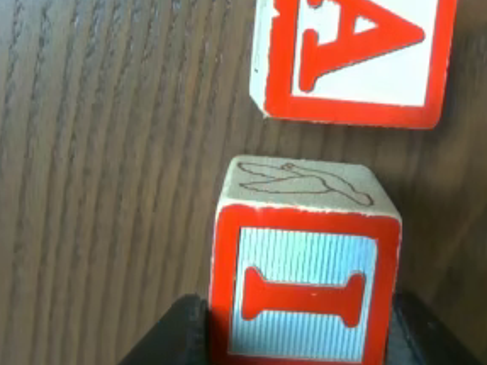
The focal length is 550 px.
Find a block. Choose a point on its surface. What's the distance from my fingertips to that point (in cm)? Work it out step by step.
Where the fingertips would meet: at (287, 337), depth ≈ 9.5 cm
Block: at (306, 219), depth ≈ 8.7 cm
Ahead = object depth − fingertip depth = 8.7 − 9.5 = -0.8 cm
Right of the fingertips ≈ 0.3 cm
Down from the fingertips ≈ -2.1 cm
Total distance = √(ahead² + right² + down²) = √((-0.8)² + 0.3² + (-2.1)²) = 2.3 cm
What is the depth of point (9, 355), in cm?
12.1
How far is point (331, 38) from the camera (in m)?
0.088
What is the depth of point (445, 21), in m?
0.089
